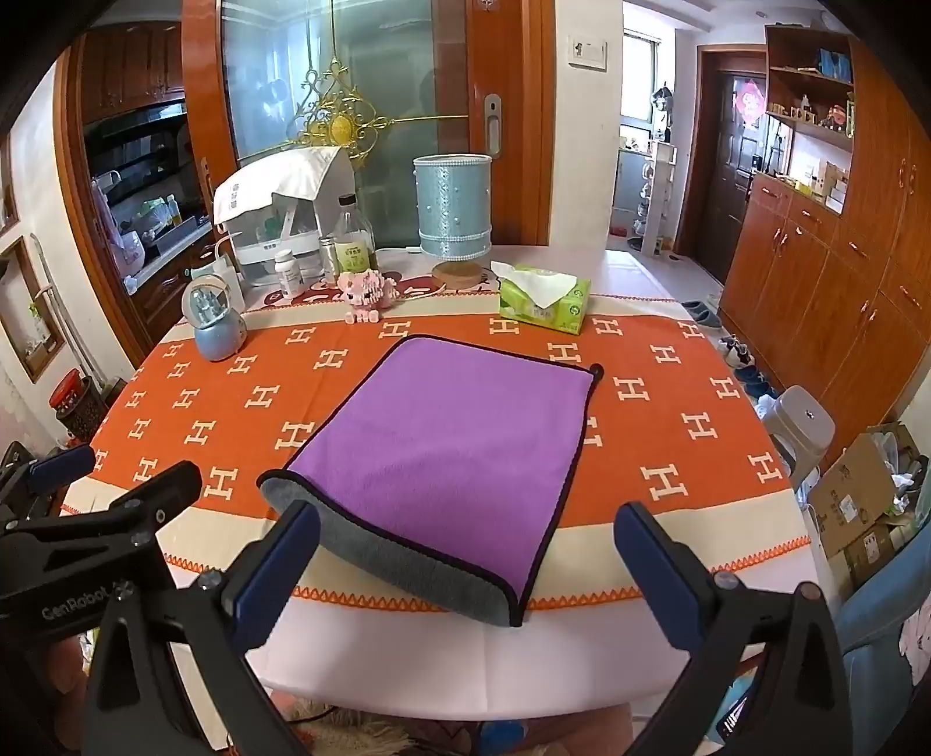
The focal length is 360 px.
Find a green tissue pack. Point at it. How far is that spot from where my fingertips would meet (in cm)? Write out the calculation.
Where the fingertips would meet: at (469, 497), depth ≈ 12.9 cm
Green tissue pack: at (531, 292), depth ≈ 50.1 cm
Forward = object depth - fingertip depth = 50.1 - 12.9 = 37.2 cm
Right of the fingertips ≈ 9.4 cm
Down from the fingertips ≈ -19.3 cm
Straight-line distance = √(forward² + right² + down²) = √(37.2² + 9.4² + (-19.3)²) = 42.9 cm
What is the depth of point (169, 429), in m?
0.42
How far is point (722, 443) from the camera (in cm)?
37.5
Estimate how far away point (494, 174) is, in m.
0.71
